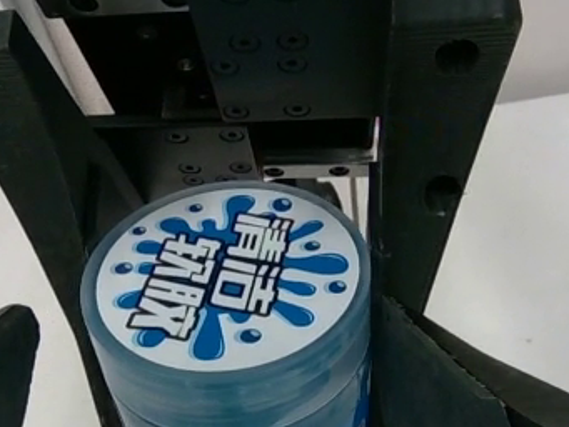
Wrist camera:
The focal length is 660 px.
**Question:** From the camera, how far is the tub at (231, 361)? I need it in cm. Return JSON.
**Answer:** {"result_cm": 12.3}

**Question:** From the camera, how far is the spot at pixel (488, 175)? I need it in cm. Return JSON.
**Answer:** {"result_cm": 64.4}

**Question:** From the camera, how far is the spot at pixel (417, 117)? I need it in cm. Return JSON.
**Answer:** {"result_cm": 13.4}

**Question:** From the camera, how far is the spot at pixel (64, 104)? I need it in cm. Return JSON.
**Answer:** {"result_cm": 14.5}

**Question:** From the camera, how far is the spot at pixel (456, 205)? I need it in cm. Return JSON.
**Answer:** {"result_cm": 14.6}

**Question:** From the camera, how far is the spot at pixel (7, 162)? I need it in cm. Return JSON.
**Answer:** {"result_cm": 14.6}

